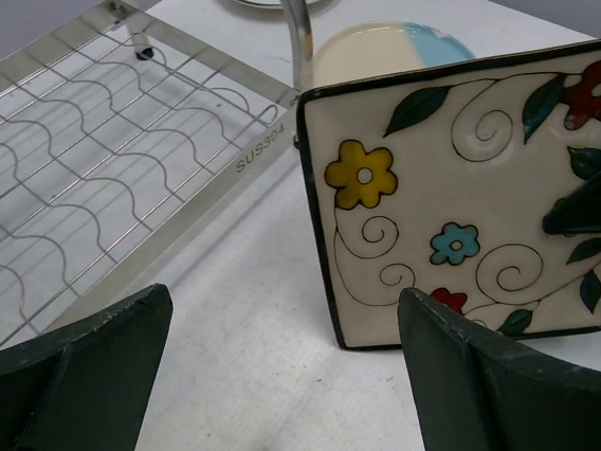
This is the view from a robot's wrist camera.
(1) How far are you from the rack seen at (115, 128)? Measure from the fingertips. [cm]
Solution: 41.2 centimeters in a straight line.
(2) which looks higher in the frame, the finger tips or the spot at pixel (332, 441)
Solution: The finger tips are higher in the frame.
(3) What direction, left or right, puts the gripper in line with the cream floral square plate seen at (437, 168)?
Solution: I'd say right.
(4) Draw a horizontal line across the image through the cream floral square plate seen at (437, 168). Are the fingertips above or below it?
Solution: In the image, the fingertips are below the cream floral square plate seen at (437, 168).
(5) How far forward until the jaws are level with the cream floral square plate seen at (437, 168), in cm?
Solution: Roughly 12.4 centimeters ahead of the tips.
